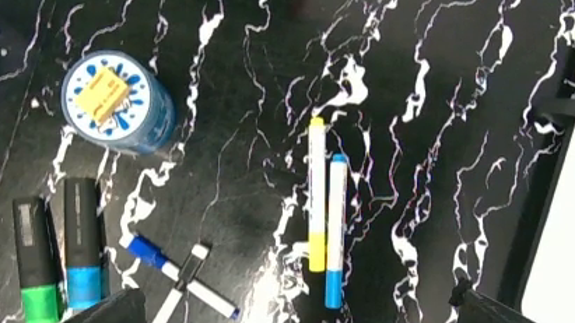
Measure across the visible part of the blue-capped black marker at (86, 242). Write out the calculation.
Physical span ≈ 2.7 cm
Edge pixels: (64, 244), (100, 242)
Span in pixels = √((100 - 64)² + (244 - 242)²) = 36 px
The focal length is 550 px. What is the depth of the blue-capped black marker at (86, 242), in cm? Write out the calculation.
Depth = focal length · physical span / span in pixels = 550 · 2.7 / 36 = 41.2 cm
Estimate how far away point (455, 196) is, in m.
0.450
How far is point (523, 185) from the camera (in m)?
0.450
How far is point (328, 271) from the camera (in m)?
0.444
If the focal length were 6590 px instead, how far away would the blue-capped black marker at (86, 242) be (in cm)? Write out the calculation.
Depth = focal length · physical span / span in pixels = 6590 · 2.7 / 36 = 494.2 cm
